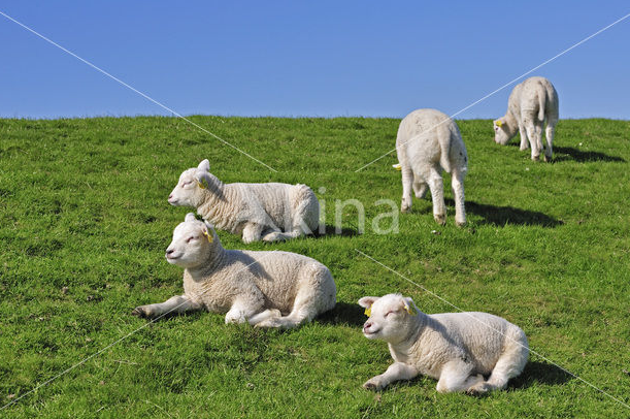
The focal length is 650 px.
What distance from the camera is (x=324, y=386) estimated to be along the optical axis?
7.21m

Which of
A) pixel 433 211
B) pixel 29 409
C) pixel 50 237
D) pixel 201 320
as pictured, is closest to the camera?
pixel 29 409

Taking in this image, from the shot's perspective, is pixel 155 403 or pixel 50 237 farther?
pixel 50 237

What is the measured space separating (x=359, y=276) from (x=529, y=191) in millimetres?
7801

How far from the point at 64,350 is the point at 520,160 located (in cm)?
1628

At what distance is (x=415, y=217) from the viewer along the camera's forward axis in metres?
14.1

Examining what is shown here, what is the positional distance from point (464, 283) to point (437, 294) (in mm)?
920

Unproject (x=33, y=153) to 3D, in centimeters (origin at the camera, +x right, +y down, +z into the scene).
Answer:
(-731, -146, 1697)

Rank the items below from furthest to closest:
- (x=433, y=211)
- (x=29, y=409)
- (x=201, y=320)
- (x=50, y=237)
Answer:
1. (x=433, y=211)
2. (x=50, y=237)
3. (x=201, y=320)
4. (x=29, y=409)

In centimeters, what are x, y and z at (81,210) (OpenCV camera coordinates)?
(-458, 1, 1283)

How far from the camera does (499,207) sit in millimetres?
15216

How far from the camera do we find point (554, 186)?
56.4ft

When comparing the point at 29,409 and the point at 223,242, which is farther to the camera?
the point at 223,242

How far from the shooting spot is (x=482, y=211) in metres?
14.9

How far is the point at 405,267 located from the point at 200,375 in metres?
5.03

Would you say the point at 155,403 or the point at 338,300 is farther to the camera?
the point at 338,300

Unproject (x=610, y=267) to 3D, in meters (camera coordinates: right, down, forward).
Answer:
(5.48, 1.08, 12.06)

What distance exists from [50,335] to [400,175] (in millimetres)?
10790

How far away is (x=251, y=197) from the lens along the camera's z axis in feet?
39.5

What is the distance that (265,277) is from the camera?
8462 mm

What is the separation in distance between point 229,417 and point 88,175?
1020 cm

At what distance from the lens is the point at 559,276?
11614mm

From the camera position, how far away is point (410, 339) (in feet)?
23.6
